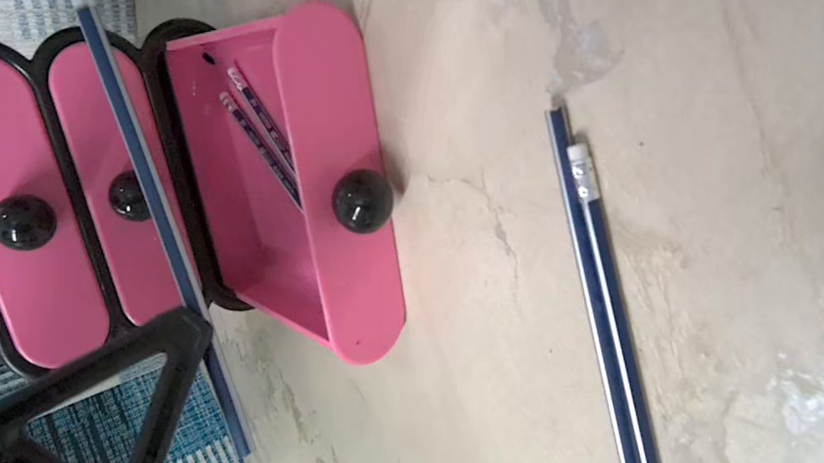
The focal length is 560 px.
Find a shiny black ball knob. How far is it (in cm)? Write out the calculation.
Position in the image: (364, 198)
Opposite edges: (356, 231), (368, 170)
Size in the image = √((368 - 356)² + (231 - 170)²) = 62 px
True size ≈ 2.9 cm
Distance = focal length · true size / size in the image = 560 · 2.9 / 62 = 26.2 cm
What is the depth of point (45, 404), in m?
0.176
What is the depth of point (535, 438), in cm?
27.8
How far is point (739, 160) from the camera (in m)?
0.165
